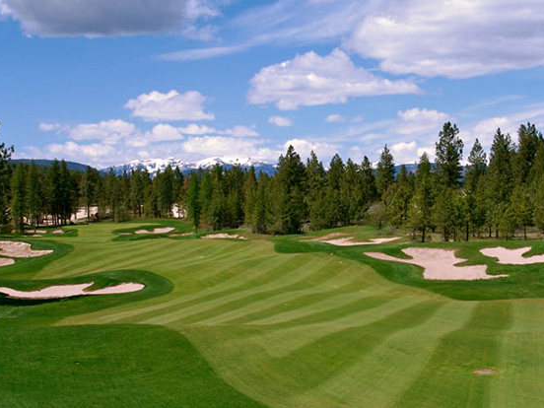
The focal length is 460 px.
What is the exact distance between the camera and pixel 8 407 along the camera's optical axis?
33.9 feet

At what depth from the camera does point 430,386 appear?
13027 mm

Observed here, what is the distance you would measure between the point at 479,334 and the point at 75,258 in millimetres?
45287

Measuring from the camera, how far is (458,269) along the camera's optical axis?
41.0 metres

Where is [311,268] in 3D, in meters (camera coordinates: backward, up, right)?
(-38.39, -5.38, 3.32)

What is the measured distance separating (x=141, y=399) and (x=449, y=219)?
64667 millimetres

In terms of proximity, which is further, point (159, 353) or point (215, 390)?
point (159, 353)

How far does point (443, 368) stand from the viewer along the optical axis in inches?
573

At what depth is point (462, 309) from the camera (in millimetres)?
25426

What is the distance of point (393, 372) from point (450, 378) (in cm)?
161

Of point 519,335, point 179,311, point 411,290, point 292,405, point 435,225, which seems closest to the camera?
point 292,405

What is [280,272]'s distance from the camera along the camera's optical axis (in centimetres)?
3738

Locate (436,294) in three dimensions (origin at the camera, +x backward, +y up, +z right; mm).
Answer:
(-31905, -6202, 11262)

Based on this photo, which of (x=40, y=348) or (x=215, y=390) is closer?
(x=215, y=390)

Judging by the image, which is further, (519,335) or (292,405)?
(519,335)

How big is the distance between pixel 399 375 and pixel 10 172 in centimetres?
3142

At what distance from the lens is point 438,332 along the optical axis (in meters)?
19.1

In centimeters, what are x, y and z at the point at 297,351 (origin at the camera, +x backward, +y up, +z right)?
(-1579, -506, 86)

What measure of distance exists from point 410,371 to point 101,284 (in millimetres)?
28896

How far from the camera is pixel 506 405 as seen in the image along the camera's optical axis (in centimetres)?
1155

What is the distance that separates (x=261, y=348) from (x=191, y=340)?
258cm

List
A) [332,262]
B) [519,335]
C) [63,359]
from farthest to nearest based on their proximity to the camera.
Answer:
1. [332,262]
2. [519,335]
3. [63,359]

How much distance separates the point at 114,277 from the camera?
1485 inches
